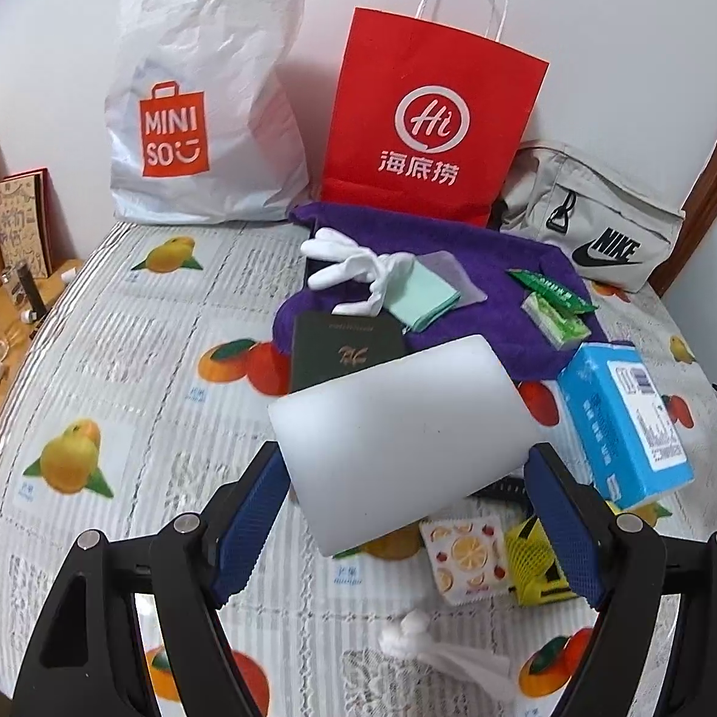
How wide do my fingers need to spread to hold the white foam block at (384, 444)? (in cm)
4.9 centimeters
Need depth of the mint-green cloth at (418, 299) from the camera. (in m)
0.364 meters
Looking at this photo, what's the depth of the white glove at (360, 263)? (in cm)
32.5 centimeters
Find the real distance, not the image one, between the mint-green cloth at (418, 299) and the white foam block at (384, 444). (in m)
0.267 meters
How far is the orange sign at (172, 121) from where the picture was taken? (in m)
0.254 meters
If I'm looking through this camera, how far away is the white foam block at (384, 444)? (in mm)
109 millimeters
